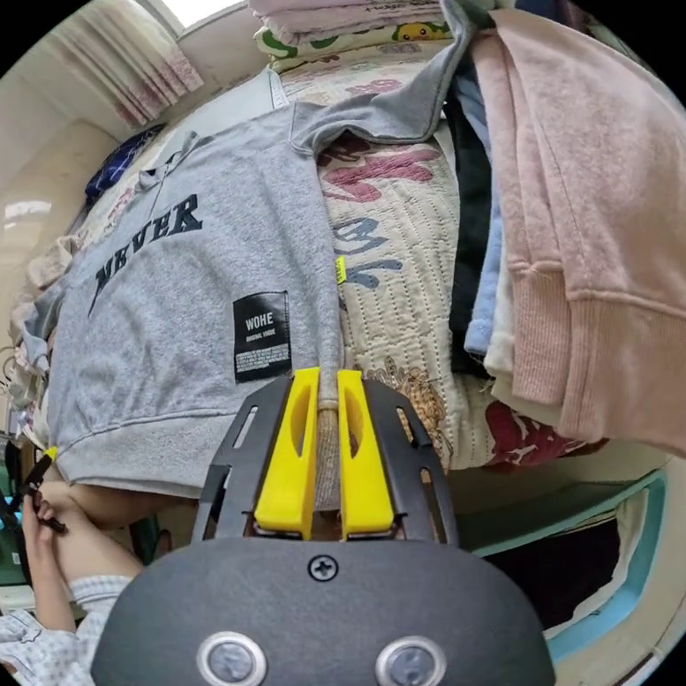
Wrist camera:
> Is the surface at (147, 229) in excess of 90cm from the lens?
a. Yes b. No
b. No
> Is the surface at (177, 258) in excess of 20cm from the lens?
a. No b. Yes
b. Yes
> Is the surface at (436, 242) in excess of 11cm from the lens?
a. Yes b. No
a. Yes
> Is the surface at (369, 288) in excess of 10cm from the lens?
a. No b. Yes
b. Yes
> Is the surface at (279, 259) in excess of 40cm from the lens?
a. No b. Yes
a. No
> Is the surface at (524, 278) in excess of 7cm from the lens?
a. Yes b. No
a. Yes
